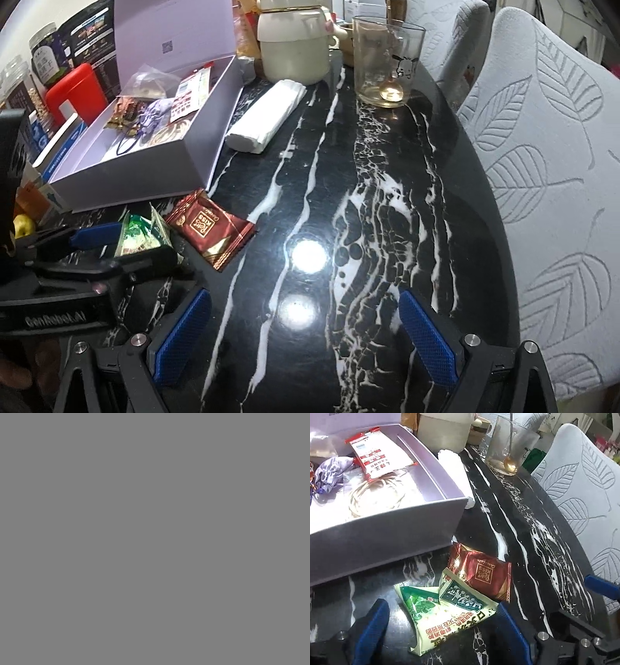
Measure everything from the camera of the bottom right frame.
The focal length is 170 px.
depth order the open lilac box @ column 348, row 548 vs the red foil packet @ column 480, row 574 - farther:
The red foil packet.
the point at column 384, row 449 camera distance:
7 in.
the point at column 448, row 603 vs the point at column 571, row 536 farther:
The point at column 571, row 536.
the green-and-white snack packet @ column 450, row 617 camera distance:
4 in.
